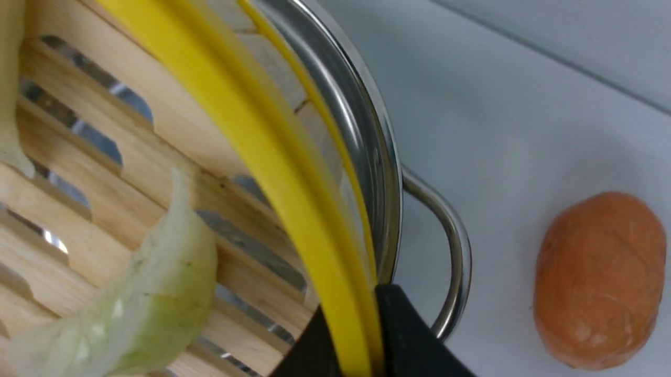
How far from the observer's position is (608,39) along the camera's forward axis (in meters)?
0.255

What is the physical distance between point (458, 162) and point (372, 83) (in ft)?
0.347

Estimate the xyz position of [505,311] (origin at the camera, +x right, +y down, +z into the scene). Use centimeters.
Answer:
(9.4, 6.8, 28.2)

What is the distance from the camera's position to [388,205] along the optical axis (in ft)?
0.715

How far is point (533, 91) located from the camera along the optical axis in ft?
0.957

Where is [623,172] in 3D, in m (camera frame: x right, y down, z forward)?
(0.164, -0.015, 0.282)

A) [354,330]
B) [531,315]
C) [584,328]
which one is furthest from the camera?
[531,315]

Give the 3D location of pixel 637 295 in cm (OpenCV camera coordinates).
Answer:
(13.4, 4.5, 22.0)

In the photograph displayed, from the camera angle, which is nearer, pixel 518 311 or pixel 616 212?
pixel 616 212

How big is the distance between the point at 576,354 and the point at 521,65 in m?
0.170

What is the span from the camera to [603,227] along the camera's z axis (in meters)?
0.237

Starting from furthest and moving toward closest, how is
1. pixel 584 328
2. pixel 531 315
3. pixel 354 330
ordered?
pixel 531 315
pixel 584 328
pixel 354 330

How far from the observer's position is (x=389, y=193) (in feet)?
0.714

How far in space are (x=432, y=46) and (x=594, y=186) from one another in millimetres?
130

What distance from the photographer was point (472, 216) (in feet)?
0.949

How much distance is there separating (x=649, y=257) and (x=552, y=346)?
0.212 feet

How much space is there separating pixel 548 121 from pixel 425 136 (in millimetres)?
74

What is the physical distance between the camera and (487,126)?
0.293m

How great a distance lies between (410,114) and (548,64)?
0.291ft

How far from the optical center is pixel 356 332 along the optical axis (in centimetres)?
7.8

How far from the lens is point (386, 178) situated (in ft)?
0.716

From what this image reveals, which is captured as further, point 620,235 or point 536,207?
point 536,207

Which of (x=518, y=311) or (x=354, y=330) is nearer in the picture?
(x=354, y=330)
